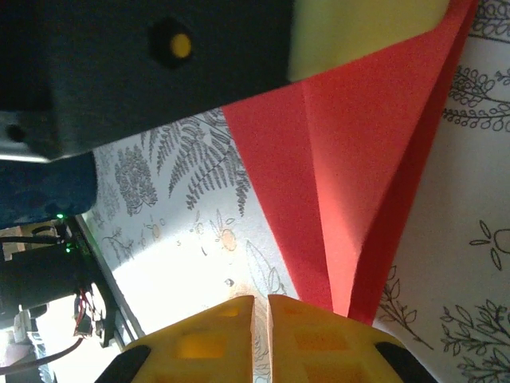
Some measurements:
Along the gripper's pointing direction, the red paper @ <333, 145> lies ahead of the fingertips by 2 cm.
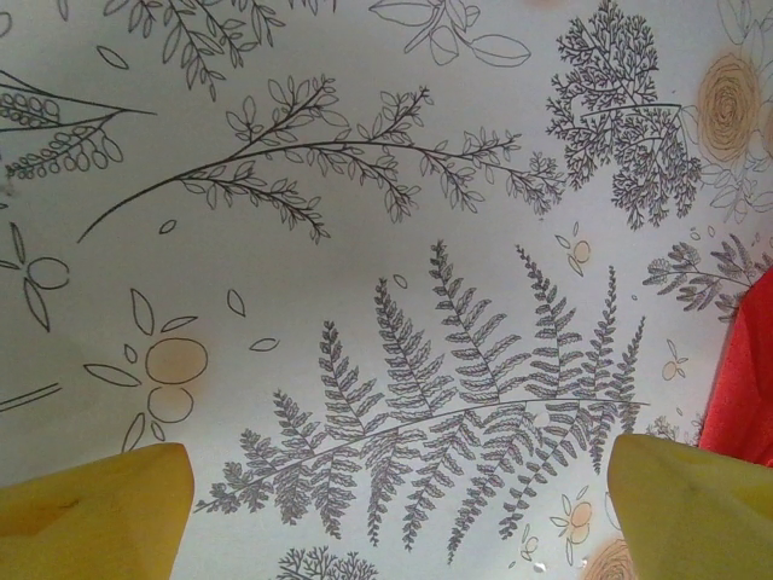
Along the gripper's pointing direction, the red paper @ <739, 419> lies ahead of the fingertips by 10 cm.
